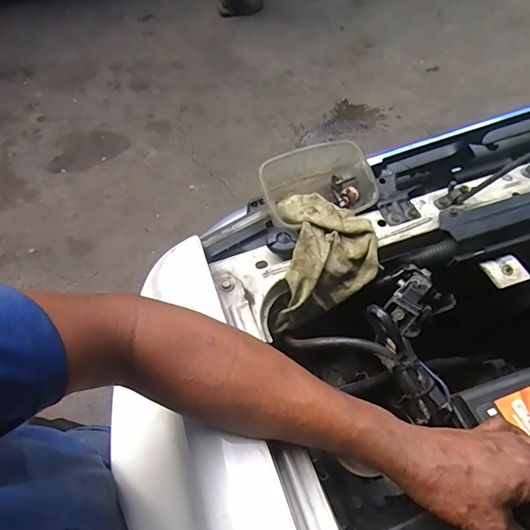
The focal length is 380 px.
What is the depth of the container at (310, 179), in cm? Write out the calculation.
Opposite edges: (263, 200), (371, 167)
True size ≈ 15.2 cm
Apparent size = √((371 - 263)² + (200 - 167)²) = 113 px
Depth = focal length × true size / apparent size = 380 × 15.2 / 113 = 51.1 cm
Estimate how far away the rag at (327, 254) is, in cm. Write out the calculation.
Opposite edges: (294, 194), (293, 328)
True size ≈ 16.5 cm
Apparent size = √((294 - 293)² + (328 - 194)²) = 134 px
Depth = focal length × true size / apparent size = 380 × 16.5 / 134 = 46.8 cm
